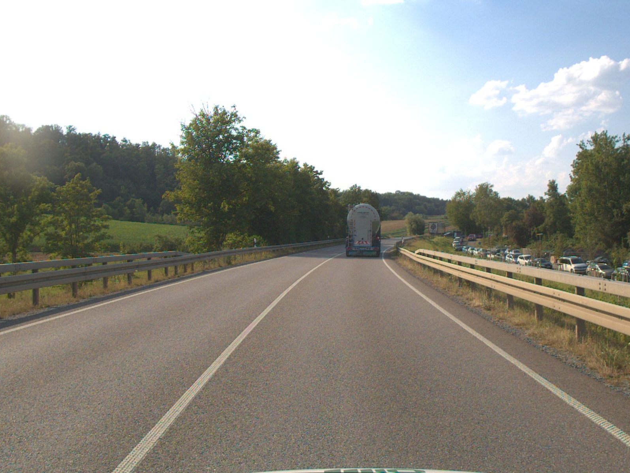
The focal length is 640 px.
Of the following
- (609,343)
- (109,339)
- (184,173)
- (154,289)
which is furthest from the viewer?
(184,173)

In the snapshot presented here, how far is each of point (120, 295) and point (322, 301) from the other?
4.96 metres

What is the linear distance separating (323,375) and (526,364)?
2534 millimetres

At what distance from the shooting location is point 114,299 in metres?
14.5

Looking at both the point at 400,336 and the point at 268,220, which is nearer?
the point at 400,336

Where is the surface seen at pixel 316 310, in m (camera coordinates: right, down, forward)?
(0.03, 1.41, 12.73)

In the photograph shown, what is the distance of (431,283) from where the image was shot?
20.1 m

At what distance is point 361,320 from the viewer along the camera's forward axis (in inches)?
444

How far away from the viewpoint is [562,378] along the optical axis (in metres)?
6.72

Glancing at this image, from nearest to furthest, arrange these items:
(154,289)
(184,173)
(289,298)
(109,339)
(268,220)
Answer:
(109,339)
(289,298)
(154,289)
(184,173)
(268,220)

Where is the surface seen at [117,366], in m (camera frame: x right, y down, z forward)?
(-2.19, 1.37, 7.15)

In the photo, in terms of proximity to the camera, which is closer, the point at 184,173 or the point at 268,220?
the point at 184,173

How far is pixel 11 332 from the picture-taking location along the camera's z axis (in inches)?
375

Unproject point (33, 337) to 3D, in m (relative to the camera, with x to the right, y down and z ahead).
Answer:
(-3.98, 1.36, 9.18)

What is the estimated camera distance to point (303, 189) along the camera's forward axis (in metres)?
73.6

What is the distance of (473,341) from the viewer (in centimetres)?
905

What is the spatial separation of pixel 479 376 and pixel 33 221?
82.1m

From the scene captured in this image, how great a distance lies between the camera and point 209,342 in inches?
346

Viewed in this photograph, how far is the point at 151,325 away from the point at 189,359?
2986 millimetres

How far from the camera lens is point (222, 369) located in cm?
706

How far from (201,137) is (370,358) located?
5182 cm

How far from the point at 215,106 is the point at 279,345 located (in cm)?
5151
